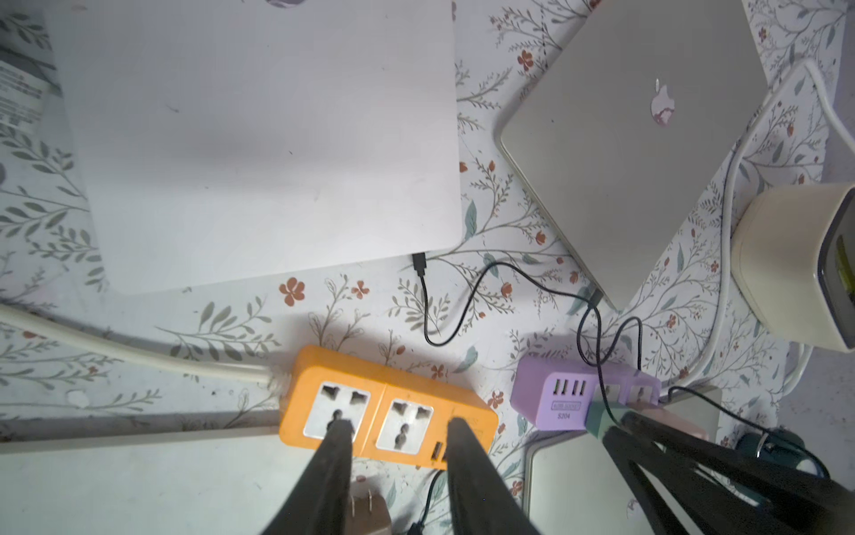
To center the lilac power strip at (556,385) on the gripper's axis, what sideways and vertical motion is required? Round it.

To line the gripper up with the lilac power strip at (556,385) in its own frame, it should move 13 cm right and 11 cm down.

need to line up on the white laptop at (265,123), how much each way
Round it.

Shift it 8 cm left and 8 cm up.

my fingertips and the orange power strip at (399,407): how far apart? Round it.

About 11 cm from the orange power strip at (399,407).

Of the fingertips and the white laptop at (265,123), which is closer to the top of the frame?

The white laptop at (265,123) is closer to the top edge than the fingertips.

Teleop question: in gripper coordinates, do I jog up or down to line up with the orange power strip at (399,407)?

For pointing at the orange power strip at (399,407), the required vertical shift in gripper coordinates is down.

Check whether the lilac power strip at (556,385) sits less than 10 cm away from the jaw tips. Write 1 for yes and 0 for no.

0

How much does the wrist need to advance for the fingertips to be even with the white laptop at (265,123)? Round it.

12 cm.

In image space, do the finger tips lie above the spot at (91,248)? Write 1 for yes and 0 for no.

0.

